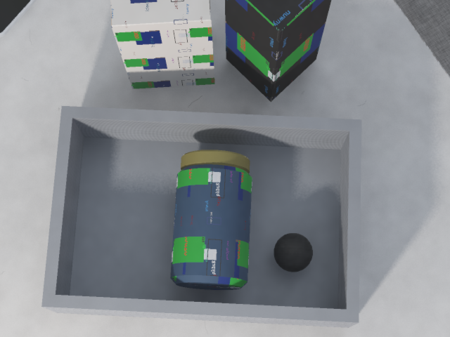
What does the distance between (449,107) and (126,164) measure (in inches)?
13.98

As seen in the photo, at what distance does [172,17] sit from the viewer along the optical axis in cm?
79.1

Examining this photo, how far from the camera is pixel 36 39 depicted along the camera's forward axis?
973mm

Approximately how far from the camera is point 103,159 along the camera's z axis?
3.072ft

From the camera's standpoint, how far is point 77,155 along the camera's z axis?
35.82 inches

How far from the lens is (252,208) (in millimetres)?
922

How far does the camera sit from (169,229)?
3.011 feet

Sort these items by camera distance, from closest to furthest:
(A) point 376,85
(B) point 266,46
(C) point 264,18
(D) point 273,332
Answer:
1. (C) point 264,18
2. (B) point 266,46
3. (D) point 273,332
4. (A) point 376,85

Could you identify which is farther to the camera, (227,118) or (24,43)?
(24,43)

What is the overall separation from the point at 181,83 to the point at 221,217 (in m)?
0.181

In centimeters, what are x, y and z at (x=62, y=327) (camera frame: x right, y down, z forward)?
(-16.6, 16.3, 89.7)

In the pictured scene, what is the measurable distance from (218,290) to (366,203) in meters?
0.182

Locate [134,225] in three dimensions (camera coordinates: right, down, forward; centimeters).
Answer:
(-9.5, 6.0, 91.9)

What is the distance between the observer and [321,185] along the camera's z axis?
92.8 cm

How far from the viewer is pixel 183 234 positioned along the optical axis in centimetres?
85.0

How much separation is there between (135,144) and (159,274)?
0.466 feet

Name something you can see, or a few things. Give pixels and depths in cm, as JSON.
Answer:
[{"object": "ball", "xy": [293, 252], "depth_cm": 87.1}]

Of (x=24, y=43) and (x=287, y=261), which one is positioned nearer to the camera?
(x=287, y=261)
